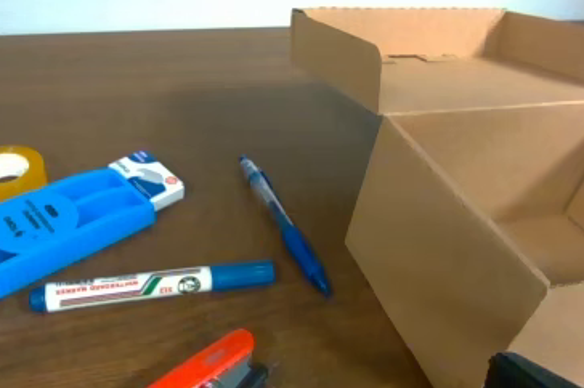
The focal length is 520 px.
Scanning the camera image from right to left, does the blue plastic moulding show up earlier than the gripper? No.
Reading this image like a line of Arabic text, which would you reach first, the blue cap at (246, 274) or the blue plastic moulding? The blue cap.
